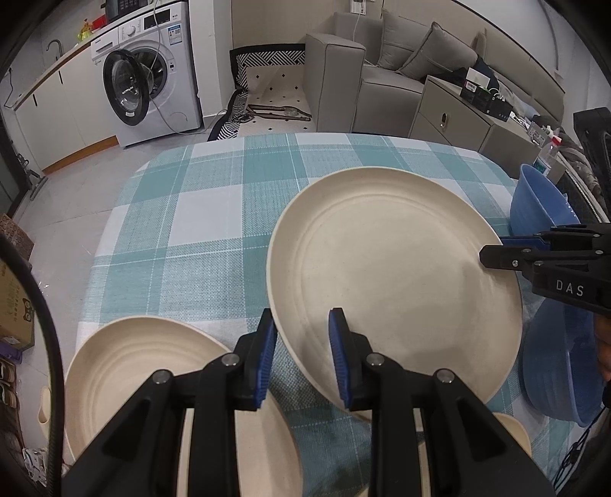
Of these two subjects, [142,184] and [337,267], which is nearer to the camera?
[337,267]

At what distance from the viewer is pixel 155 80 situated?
79.9 cm

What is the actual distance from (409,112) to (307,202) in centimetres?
117.7

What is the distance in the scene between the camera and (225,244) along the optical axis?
203mm

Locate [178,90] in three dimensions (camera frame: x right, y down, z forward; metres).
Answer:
(-0.685, -0.889, 0.906)

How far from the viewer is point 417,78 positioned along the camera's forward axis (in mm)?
1005

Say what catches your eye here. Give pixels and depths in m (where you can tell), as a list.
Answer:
- blue plate (553, 367)
- large cream plate (397, 275): 0.157 m

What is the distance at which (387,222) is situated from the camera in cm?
17.9

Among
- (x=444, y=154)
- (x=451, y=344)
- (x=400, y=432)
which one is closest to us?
(x=400, y=432)

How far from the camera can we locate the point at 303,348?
119 mm

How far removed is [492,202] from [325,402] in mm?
359

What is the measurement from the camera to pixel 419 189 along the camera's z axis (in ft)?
0.610

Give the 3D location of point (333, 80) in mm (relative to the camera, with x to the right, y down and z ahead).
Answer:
(135, -778, 834)

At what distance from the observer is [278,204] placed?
233 mm

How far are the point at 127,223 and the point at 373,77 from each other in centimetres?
121.9

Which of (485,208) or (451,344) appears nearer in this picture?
(451,344)

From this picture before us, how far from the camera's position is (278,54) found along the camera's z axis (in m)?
1.207

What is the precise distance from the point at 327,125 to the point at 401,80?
0.530 metres
